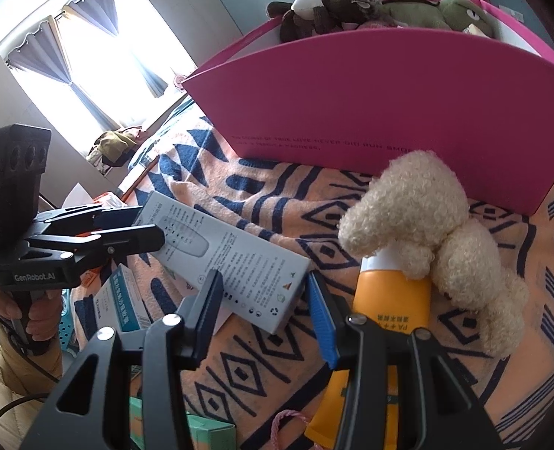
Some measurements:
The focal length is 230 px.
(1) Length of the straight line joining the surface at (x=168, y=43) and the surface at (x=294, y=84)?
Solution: 261.5 cm
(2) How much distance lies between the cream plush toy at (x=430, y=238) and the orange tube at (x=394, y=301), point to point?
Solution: 3.4 cm
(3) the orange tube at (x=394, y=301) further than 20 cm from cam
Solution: no
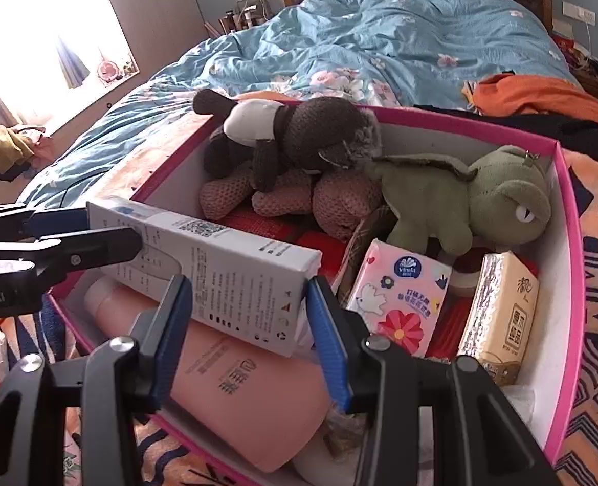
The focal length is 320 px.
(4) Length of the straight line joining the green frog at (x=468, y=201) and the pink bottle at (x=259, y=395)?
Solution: 16.0 cm
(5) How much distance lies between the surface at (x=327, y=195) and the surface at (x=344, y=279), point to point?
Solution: 6.7 cm
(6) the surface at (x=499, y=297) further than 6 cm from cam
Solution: yes
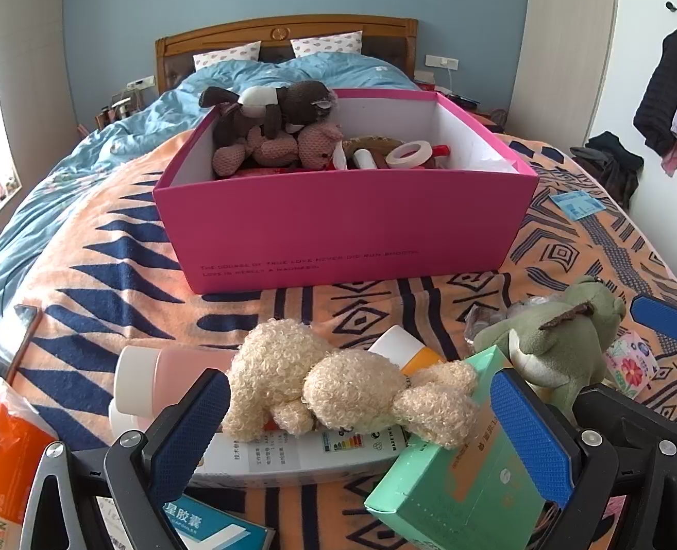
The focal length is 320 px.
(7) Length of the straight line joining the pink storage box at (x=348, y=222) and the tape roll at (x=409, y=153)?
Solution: 21.8 cm
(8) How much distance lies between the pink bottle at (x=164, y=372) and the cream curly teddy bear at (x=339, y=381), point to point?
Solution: 9.7 cm
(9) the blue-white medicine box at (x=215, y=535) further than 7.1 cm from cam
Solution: yes
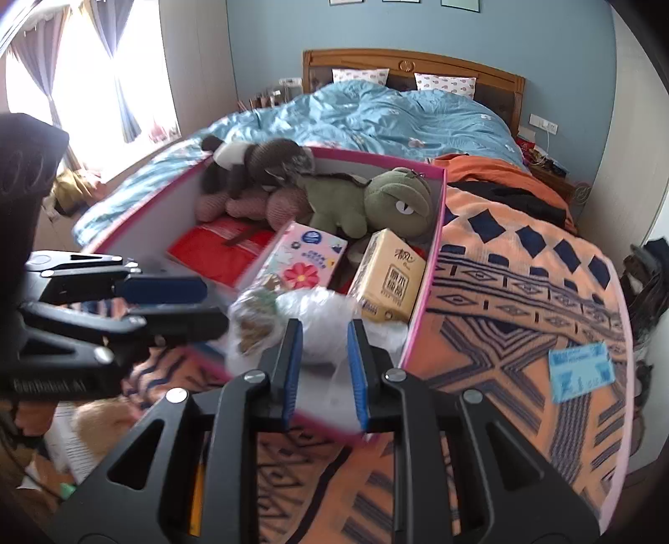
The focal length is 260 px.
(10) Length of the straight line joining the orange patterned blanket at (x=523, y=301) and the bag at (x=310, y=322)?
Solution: 24.9 cm
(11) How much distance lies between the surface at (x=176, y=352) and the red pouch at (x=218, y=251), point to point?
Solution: 12.3 cm
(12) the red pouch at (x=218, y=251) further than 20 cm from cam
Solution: yes
